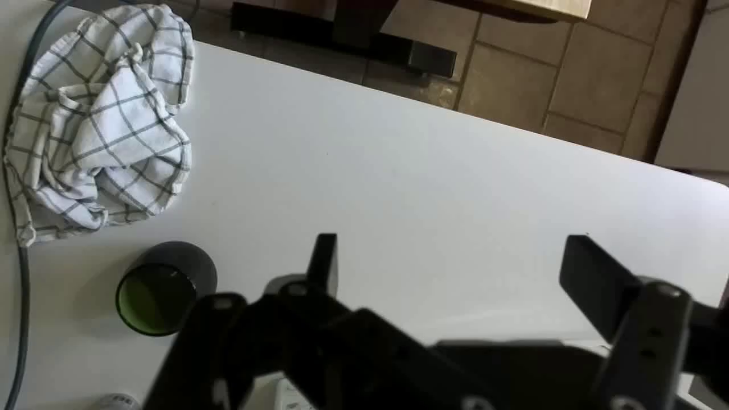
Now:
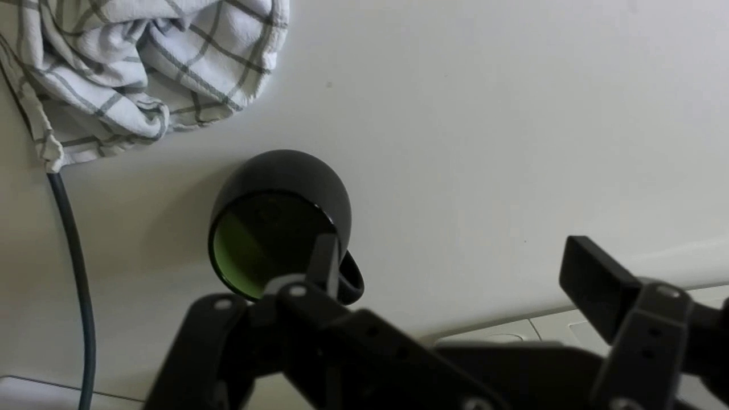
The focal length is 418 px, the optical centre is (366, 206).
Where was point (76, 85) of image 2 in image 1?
[53, 197]
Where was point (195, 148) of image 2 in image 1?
[122, 236]
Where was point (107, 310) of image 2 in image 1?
[38, 346]
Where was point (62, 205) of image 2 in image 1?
[24, 269]
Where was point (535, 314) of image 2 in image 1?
hidden
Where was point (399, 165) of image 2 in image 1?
[255, 254]
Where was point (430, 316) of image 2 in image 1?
hidden
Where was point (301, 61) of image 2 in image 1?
[196, 189]
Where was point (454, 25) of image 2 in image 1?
[288, 176]
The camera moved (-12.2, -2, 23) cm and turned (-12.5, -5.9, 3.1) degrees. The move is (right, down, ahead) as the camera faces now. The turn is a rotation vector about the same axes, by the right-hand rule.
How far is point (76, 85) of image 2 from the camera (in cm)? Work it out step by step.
In image 1: (53, 197)
Lens distortion: small
Corrected for the turn = (53, 197) rotated by (12.5, 5.9, -3.1) degrees = (107, 123)
Shift in y = 123 - 85 = 38 px
Pixels from centre = 123 - 206 = -83 px
Depth = (focal length * move down - pixels from centre * move ahead) / shift = (418 * (-2) - (-83) * 23) / 38 = (-836 - (-1909)) / 38 = 1073 / 38 = 28.2 cm
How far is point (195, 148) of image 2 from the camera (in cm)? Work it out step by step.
In image 1: (122, 236)
Lens distortion: small
Corrected for the turn = (122, 236) rotated by (12.5, 5.9, -3.1) degrees = (175, 157)
Shift in x = 175 - 195 = -20 px
Pixels from centre = 175 - 366 = -191 px
Depth = (focal length * move right - pixels from centre * move ahead) / shift = (418 * (-12.2) - (-191) * 23) / (-20) = (-5099.6 - (-4393)) / (-20) = -706.6 / (-20) = 35.3 cm
